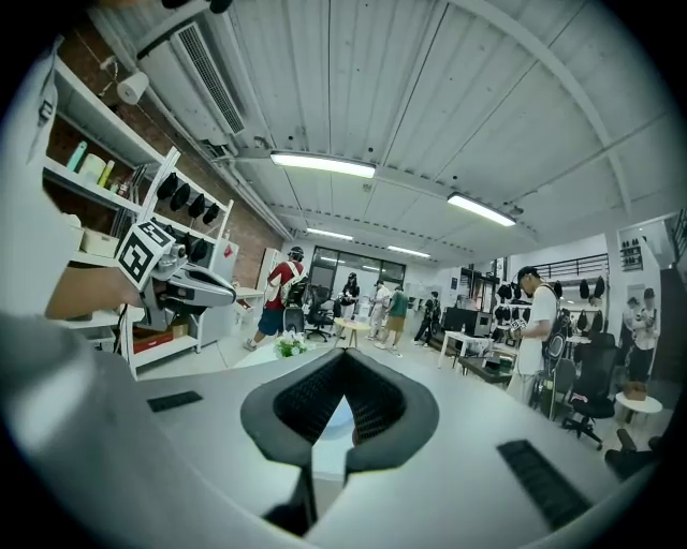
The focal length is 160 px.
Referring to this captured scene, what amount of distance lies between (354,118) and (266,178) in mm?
2135

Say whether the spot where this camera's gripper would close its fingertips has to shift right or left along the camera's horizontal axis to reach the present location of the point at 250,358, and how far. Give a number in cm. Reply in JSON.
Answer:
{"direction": "left", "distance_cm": 43.9}

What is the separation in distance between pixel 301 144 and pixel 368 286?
403.8cm

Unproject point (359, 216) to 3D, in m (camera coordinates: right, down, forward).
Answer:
(0.341, -1.236, 3.661)

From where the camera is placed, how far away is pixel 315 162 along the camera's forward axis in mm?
1632

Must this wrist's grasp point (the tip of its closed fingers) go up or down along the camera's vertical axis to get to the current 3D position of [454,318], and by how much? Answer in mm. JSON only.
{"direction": "down", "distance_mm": 959}

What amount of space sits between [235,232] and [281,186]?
1.354 m

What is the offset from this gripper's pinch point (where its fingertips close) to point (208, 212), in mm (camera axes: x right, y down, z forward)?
(-1492, -680, 1341)

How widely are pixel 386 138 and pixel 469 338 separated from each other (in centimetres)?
330.2

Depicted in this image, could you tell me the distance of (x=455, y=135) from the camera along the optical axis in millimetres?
1198

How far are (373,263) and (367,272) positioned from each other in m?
0.340

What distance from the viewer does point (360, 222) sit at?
12.881ft

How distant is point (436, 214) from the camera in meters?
2.810

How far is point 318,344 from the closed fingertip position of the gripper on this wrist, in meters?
3.231

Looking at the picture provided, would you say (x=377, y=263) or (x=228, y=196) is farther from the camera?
(x=377, y=263)

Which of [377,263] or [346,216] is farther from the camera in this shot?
[377,263]

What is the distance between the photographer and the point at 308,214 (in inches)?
154.80

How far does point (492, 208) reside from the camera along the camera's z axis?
1636 mm

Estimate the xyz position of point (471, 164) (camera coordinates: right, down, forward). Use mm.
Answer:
(1533, -1263, 1463)

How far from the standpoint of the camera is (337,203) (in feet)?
10.806

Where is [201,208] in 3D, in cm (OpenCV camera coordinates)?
(-146.7, -62.5, 130.0)

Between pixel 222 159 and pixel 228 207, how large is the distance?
0.748m

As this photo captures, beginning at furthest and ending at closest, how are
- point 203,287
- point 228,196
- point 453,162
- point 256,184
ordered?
1. point 256,184
2. point 228,196
3. point 453,162
4. point 203,287

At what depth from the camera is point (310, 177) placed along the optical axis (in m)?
2.546

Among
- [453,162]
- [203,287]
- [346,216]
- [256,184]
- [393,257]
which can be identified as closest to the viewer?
[203,287]

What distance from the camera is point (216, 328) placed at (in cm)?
203.2
